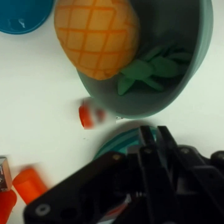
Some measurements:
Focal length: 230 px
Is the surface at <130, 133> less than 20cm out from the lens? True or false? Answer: False.
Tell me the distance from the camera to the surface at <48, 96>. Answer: Approximately 31.8cm.
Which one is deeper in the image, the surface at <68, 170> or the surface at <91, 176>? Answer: The surface at <68, 170>.
